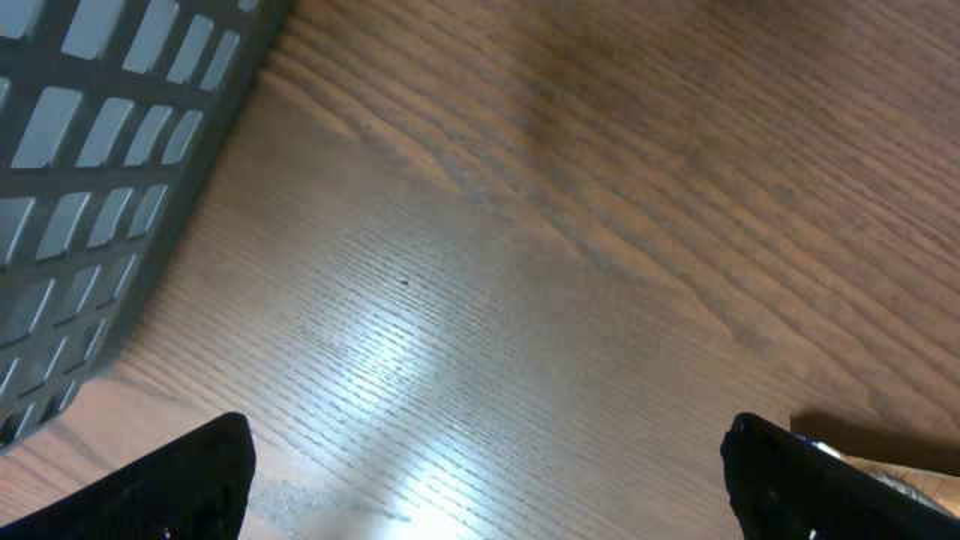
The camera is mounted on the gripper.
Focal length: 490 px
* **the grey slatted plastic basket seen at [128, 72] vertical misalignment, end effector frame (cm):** 6.2 up
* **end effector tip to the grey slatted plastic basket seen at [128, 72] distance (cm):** 15.9
